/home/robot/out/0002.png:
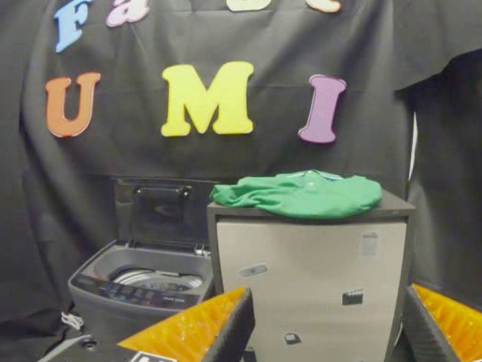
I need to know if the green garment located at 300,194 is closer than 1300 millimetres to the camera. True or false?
True.

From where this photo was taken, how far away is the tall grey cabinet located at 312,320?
The tall grey cabinet located at 312,320 sits about 552 millimetres away.

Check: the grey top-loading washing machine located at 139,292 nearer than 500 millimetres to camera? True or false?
False.

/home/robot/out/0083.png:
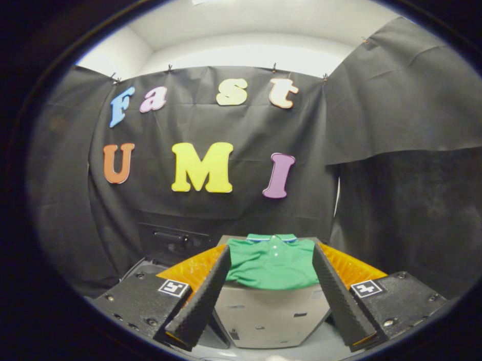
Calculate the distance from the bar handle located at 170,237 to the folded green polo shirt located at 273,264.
Somewhere around 459 millimetres.

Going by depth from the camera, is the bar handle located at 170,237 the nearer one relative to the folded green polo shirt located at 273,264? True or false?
False.

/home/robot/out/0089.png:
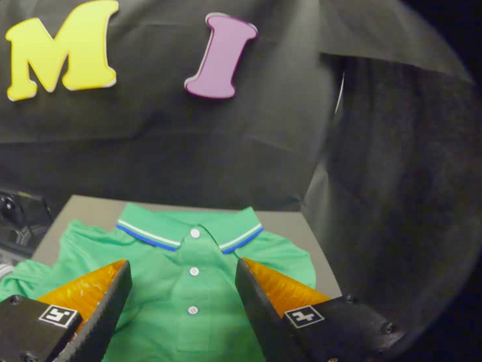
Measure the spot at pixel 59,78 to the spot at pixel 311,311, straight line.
Close to 663 millimetres.

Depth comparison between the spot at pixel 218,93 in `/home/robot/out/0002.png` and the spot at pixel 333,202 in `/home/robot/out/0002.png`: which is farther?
That's the spot at pixel 218,93 in `/home/robot/out/0002.png`.

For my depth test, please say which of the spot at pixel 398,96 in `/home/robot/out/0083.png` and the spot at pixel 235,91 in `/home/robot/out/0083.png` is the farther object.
I'd go with the spot at pixel 235,91 in `/home/robot/out/0083.png`.

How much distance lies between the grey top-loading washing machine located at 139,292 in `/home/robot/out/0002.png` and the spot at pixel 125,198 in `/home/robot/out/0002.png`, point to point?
Best guess: 356 millimetres.

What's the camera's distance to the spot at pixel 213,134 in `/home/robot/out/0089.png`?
Somewhere near 596 millimetres.

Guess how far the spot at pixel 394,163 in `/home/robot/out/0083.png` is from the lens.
411 millimetres, roughly.

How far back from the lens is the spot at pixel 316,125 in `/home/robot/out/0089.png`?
Close to 596 millimetres.

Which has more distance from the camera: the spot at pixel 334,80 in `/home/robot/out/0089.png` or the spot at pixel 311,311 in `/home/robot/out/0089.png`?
The spot at pixel 334,80 in `/home/robot/out/0089.png` is the more distant one.

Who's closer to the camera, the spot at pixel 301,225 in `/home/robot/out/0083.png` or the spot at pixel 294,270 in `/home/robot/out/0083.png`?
That would be the spot at pixel 294,270 in `/home/robot/out/0083.png`.

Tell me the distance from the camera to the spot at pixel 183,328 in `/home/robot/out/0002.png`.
The depth is 114 millimetres.

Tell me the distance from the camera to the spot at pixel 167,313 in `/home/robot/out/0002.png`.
Depth: 569 millimetres.

